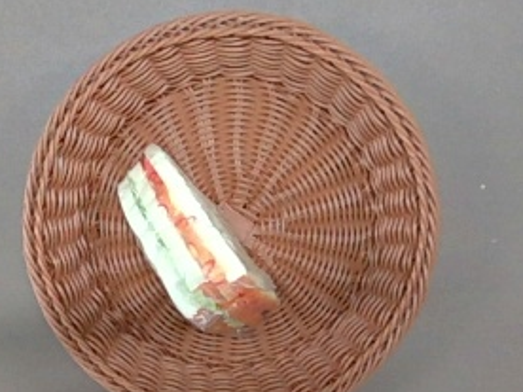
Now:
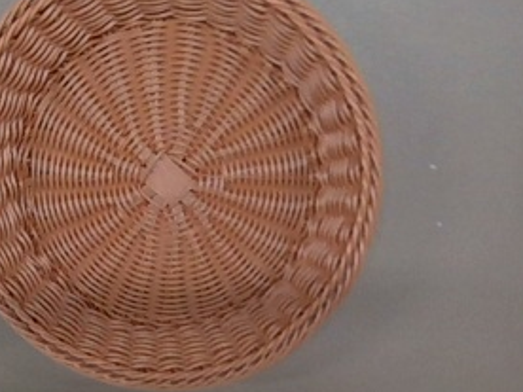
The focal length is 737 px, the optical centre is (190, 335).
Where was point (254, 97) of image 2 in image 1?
[306, 141]
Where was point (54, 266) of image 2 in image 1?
[128, 319]
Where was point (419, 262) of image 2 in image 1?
[479, 278]
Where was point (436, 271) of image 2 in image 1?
[497, 286]
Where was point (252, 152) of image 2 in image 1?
[309, 192]
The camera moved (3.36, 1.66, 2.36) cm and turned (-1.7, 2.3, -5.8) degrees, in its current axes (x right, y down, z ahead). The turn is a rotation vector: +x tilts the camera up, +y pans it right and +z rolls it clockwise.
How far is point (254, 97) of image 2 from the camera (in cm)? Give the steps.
Same point in image 1: (306, 141)
Lens distortion: small
Without the rotation = (306, 141) rotated by (1.7, -2.3, 5.8) degrees = (297, 130)
Disparity in x = 297 − 254 = 43 px
Pixels from centre = 297 − 190 = 107 px
Depth = (focal length × move right − pixels from centre × move ahead) ÷ disparity = (737 × 3.36 − 107 × 2.36) ÷ 43 = (2476.32 − 252.52) ÷ 43 = 2223.8 ÷ 43 = 51.7 cm
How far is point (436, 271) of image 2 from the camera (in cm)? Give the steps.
Same point in image 1: (497, 286)
Lens distortion: small
Without the rotation = (497, 286) rotated by (1.7, -2.3, 5.8) degrees = (468, 294)
Disparity in x = 468 − 436 = 32 px
Pixels from centre = 468 − 190 = 278 px
Depth = (focal length × move right − pixels from centre × move ahead) ÷ disparity = (737 × 3.36 − 278 × 2.36) ÷ 32 = (2476.32 − 656.08) ÷ 32 = 1820.24 ÷ 32 = 56.9 cm
